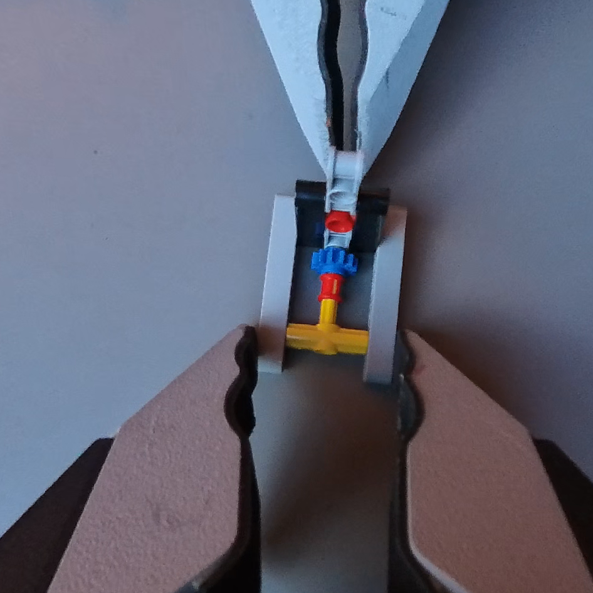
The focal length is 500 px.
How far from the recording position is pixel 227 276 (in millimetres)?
165

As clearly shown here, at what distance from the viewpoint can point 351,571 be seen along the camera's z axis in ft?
0.423

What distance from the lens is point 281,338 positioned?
0.486ft

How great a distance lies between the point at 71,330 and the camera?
0.520 ft

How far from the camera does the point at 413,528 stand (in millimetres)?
70

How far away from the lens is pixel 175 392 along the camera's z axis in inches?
4.15

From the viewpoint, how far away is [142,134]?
0.608 feet

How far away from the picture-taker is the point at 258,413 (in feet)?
0.483

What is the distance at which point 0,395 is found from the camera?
151mm

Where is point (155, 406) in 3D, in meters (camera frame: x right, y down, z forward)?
(-0.028, 0.023, 0.101)
